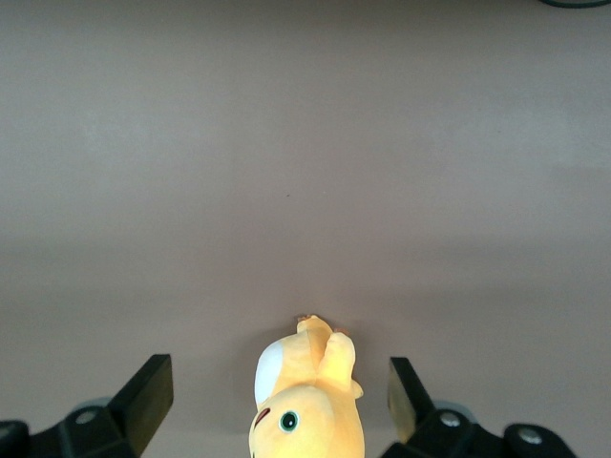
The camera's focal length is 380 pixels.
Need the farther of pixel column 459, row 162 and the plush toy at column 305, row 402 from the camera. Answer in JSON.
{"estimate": "pixel column 459, row 162"}

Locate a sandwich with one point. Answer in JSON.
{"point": null}

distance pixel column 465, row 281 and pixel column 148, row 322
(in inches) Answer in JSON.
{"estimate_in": 18.3}

